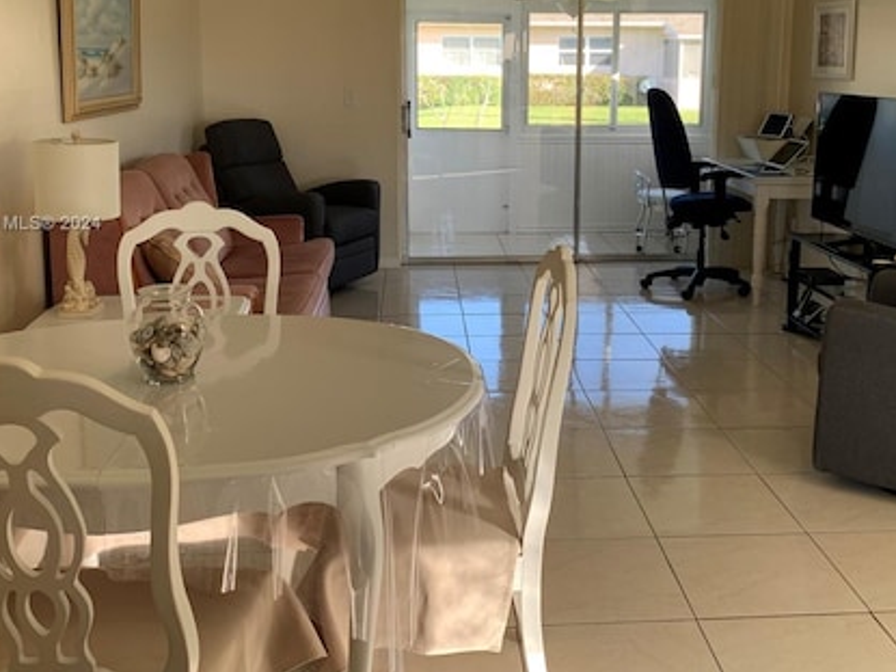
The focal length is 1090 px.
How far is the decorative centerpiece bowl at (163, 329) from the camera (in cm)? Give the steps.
Endpoints: (167, 285), (167, 384)
Physical size ≈ 19.8 cm
Apparent size = 384 - 285 = 99 px
Distance = focal length * physical size / apparent size = 1090 * 19.8 / 99 = 218.0 cm
